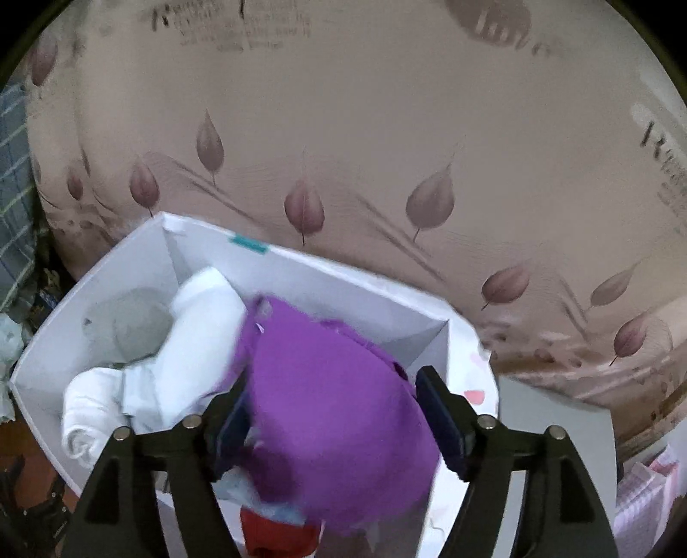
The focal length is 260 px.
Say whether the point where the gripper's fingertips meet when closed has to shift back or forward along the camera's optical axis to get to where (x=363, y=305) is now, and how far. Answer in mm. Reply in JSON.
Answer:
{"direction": "forward", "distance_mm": 92}

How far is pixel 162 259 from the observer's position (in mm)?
238

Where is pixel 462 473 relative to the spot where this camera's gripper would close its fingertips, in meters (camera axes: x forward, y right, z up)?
(-0.066, 0.038, -0.020)

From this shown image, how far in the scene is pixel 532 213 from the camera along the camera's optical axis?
0.223m

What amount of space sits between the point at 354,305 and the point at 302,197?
17.8 centimetres

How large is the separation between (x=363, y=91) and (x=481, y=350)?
36.6 centimetres

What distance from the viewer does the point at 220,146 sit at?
27.9 centimetres

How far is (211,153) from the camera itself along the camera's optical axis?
29.1 centimetres

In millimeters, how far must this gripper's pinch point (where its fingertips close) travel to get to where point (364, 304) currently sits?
98

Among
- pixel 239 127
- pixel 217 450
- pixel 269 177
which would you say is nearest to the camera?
pixel 217 450

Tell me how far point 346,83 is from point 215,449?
28.5 centimetres

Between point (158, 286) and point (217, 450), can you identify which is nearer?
point (217, 450)

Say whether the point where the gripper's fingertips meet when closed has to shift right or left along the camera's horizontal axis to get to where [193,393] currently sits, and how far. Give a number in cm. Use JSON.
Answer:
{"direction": "left", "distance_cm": 10.6}

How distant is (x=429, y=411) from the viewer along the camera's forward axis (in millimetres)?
95

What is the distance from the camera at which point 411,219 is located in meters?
0.301

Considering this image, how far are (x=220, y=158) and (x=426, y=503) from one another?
0.416 m

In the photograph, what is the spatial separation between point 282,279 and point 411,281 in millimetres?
223

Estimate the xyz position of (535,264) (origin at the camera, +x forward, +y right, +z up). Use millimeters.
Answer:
(265, 249, 40)

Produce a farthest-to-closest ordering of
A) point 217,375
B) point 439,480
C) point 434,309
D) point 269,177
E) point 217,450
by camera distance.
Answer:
point 434,309, point 269,177, point 439,480, point 217,375, point 217,450

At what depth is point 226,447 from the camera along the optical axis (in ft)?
0.234

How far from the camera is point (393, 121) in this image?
0.701 feet

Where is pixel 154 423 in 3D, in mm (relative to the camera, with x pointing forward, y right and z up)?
(144, -137, -94)

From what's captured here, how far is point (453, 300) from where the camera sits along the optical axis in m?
0.381

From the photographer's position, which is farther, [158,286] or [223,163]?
[223,163]

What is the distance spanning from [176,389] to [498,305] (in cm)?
41.0

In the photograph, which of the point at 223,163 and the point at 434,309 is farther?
the point at 434,309

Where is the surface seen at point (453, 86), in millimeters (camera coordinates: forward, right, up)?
(163, 103, 188)
